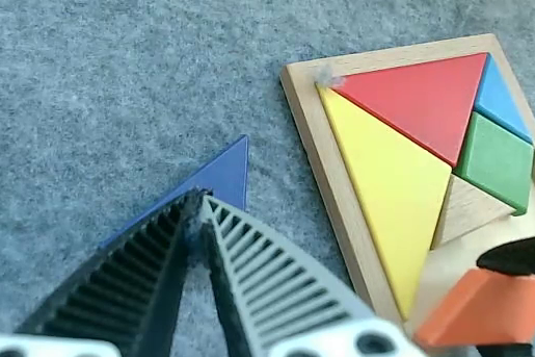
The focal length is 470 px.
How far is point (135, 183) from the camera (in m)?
0.162
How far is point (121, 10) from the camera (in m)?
0.183
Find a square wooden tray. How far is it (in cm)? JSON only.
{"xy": [447, 263], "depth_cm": 18.0}
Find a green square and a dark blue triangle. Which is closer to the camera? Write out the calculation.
Green square: pixel (495, 163), depth ≈ 19.4 cm
Dark blue triangle: pixel (222, 175), depth ≈ 16.5 cm
Depths: 16.5 < 19.4
Answer: dark blue triangle
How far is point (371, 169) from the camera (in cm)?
17.9
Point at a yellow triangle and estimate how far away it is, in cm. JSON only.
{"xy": [398, 179], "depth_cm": 18.1}
